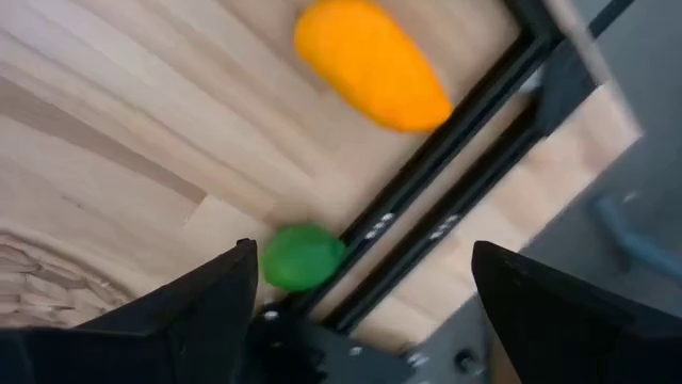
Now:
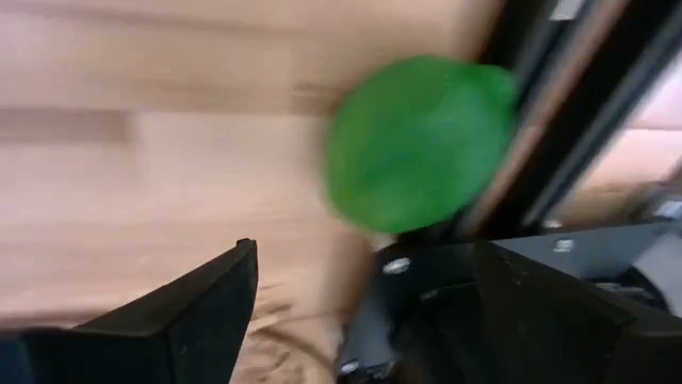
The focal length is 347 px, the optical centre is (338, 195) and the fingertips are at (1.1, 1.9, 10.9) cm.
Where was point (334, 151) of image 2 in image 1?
[274, 244]
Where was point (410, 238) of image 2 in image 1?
[285, 302]
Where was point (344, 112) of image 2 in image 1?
[281, 233]
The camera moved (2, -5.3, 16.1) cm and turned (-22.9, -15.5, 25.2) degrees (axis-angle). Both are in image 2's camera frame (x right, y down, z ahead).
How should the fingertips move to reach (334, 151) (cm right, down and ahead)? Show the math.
Match in image 1: (274, 244)
Lens distortion: small
Corrected for the turn = (274, 244) rotated by (22.9, 15.5, -25.2) degrees = (363, 109)
Shift in y = 109 - 151 = -42 px
Pixels from centre = 109 - 195 = -86 px
Depth = (focal length × move down - pixels from centre × move ahead) / shift = (347 × (-5.3) - (-86) × 16.1) / (-42) = (-1839.1 - (-1384.6)) / (-42) = -454.5 / (-42) = 10.8 cm
Right of the camera = (x - centre x) × depth / focal length = (334 - 338) × 10.8 / 347 = -0.1 cm
Down from the camera = (y - centre y) × depth / focal length = (151 - 195) × 10.8 / 347 = -1.4 cm
From the fingertips = (right, down, depth) - fingertips = (-0.1, -1.4, 10.8) - (1.1, 1.9, 10.9) = (-1.2, -3.3, -0.1) cm
Is that point where the fingertips would close? no
